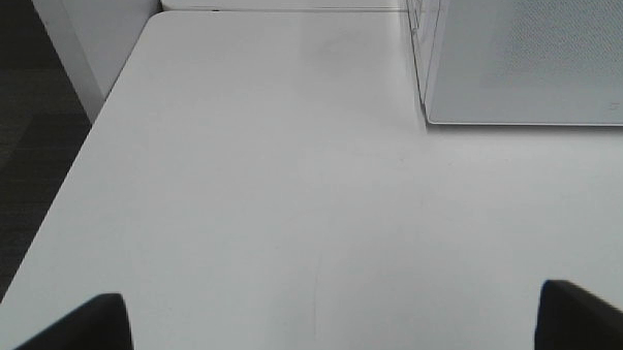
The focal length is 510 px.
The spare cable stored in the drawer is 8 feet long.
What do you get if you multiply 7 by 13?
Multiplying 7 by 13 gives 91.
How much reach is still needed along the approach axis to get level with the point at (537,43) (cm)? Roughly is fine. Reply in plain English.
The along-axis distance from the fingertips to the point at (537,43) works out to 36 centimetres.
Is the point at (537,43) right of the gripper or left of it? Reply in plain English.
To bring the tool in line with the point at (537,43), nudge it right.
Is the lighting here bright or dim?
Fairly bright and even
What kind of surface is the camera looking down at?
It is a smooth, plain whitish surface, like a tabletop or counter.
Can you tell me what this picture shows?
It shows a mostly empty pale surface with a grey, box-like object at the upper right and two dark gripper tips at the bottom corners.
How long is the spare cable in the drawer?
8 feet
